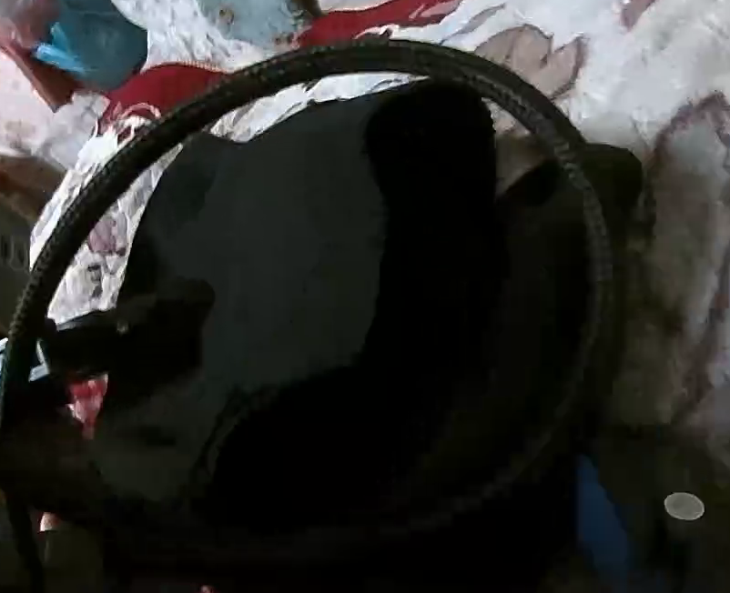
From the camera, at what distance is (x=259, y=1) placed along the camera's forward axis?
58.7 cm

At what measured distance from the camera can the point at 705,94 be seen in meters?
0.128

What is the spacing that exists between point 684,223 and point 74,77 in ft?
4.523

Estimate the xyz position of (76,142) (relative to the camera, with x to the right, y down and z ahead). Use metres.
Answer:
(-0.935, -0.478, 1.583)

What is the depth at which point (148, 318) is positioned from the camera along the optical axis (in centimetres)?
20.0

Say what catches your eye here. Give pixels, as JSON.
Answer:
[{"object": "pants", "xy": [342, 300]}]

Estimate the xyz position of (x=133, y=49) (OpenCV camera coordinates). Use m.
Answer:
(-0.564, -0.582, 1.171)

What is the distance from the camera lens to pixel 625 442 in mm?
93

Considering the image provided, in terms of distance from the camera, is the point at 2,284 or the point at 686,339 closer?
the point at 686,339

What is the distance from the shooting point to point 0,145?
1544 millimetres

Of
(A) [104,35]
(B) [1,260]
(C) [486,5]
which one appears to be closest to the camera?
(B) [1,260]

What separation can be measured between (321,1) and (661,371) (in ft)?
1.899

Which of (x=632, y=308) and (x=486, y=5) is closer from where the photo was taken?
(x=632, y=308)

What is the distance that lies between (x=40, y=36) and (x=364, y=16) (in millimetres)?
920

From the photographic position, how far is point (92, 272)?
0.706 meters

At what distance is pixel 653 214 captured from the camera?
4.95 inches

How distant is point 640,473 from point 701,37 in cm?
13.6

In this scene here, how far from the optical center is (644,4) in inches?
6.64
